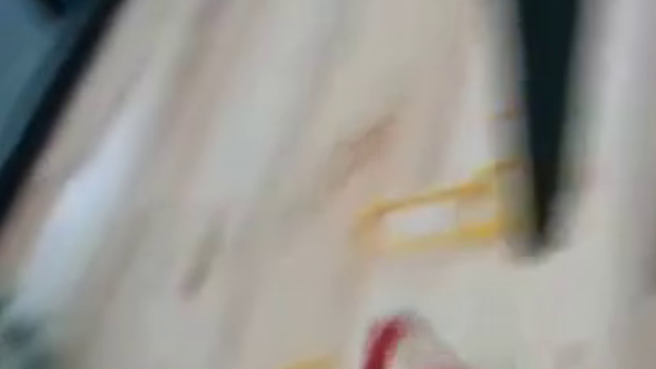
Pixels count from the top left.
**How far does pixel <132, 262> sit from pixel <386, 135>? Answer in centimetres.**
Close to 13.1 cm.

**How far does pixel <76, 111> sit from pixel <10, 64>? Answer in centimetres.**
Close to 214.9 cm.

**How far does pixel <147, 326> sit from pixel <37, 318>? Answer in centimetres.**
Close to 6.9 cm.

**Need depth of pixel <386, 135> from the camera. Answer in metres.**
The camera is 0.353 m from pixel <386, 135>.

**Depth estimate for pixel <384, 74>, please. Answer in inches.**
That's 15.0 in.

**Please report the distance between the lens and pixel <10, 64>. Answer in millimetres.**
About 2437 mm.

